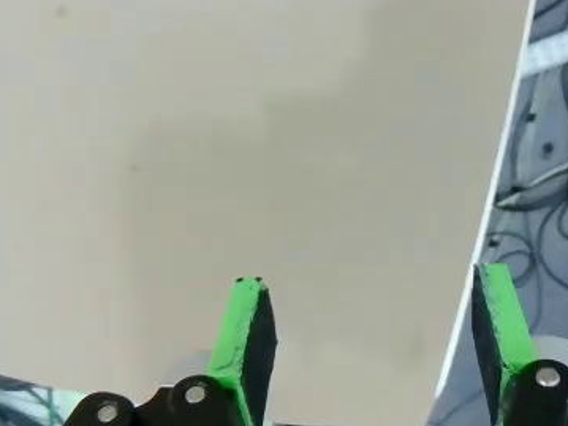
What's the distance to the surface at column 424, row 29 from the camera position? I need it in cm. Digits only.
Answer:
25.6
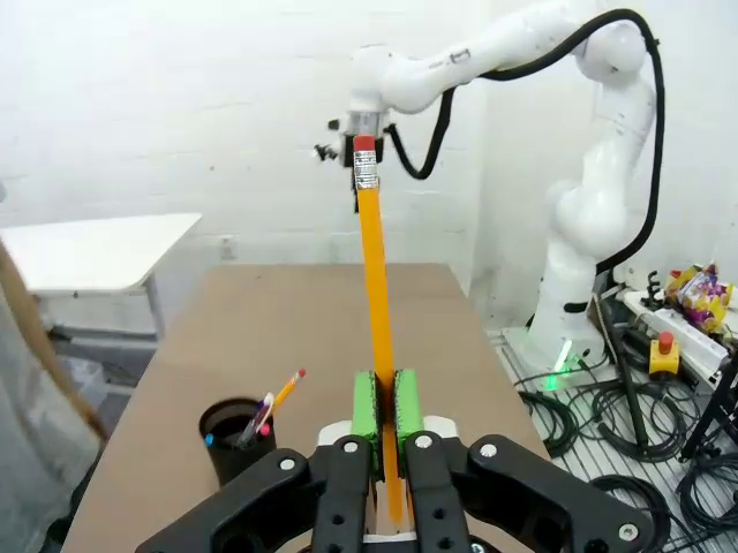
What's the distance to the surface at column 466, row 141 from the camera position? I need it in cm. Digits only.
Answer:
175.4
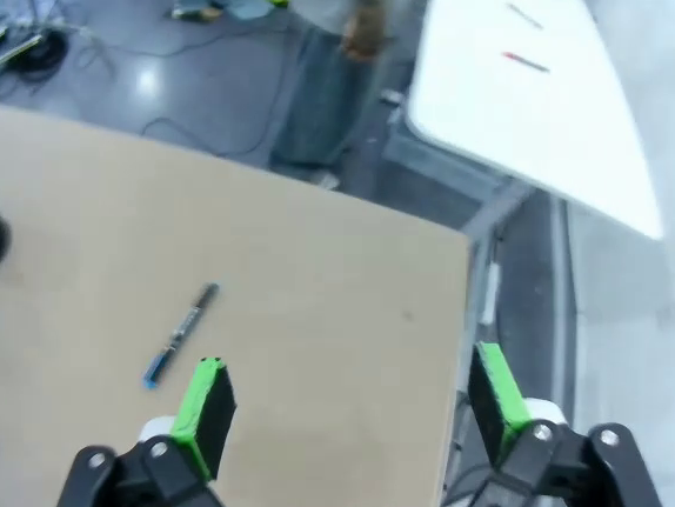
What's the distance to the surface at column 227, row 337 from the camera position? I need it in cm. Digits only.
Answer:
44.4
